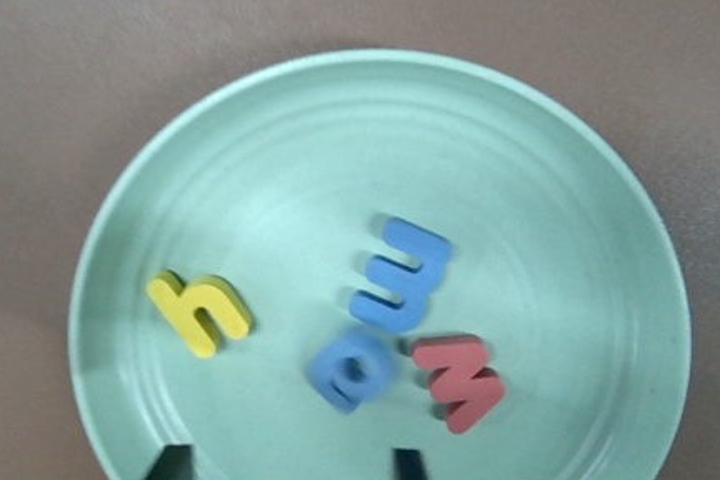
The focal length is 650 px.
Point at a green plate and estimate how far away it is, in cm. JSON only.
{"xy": [269, 187], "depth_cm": 21.7}
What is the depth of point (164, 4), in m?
0.21
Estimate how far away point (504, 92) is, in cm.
18.7
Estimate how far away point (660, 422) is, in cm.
20.8
